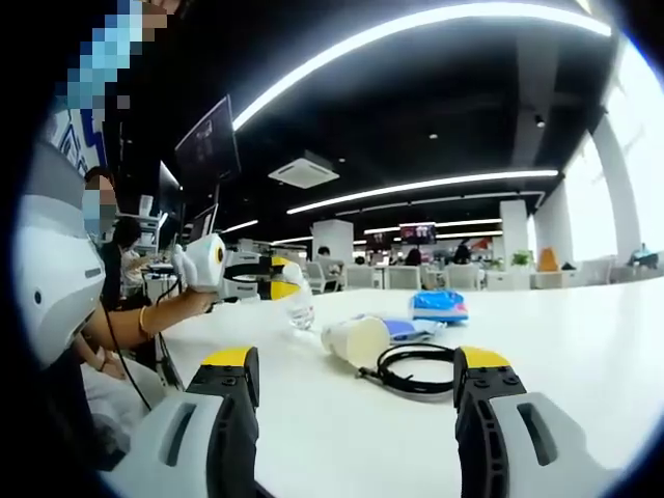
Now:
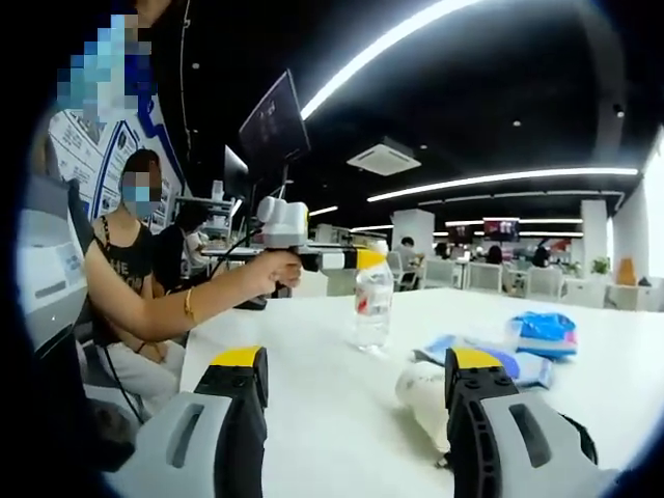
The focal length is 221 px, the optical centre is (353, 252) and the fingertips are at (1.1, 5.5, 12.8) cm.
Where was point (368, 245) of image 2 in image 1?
[290, 257]
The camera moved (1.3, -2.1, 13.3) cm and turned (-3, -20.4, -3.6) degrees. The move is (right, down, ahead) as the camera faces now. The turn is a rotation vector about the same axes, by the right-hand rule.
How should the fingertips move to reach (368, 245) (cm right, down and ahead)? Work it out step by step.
Match in image 1: (290, 257)
Lens distortion: small
Without the rotation = (290, 257) rotated by (3, 20.4, 3.6) degrees = (370, 244)
Parallax in x = 370 - 368 = 2 px, too small to triangulate
Estimated depth: about 35.5 cm
Right of the camera = (x - centre x) * depth / focal length = (368 - 353) * 35.5 / 221 = 2.4 cm
Down from the camera = (y - centre y) * depth / focal length = (245 - 252) * 35.5 / 221 = -1.1 cm
Offset = (right, down, depth) - fingertips = (2.4, -1.1, 35.5) - (1.1, 5.5, 12.8) = (1.3, -6.6, 22.7) cm
Between the fingers? no
